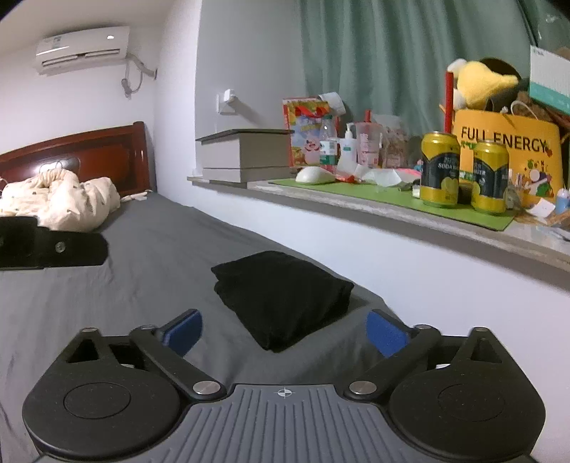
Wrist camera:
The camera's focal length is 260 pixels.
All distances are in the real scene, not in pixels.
point (118,237) / point (226,81) distance = 82.4 cm
depth reading for point (118,237) = 80.1 cm
point (82,344) camera range = 6.3 cm
point (221,311) vs point (226,81) nearer camera = point (221,311)
point (180,139) camera range = 122.6 cm
point (353,41) depth = 91.1 cm
measured depth of point (122,76) = 154.2 cm
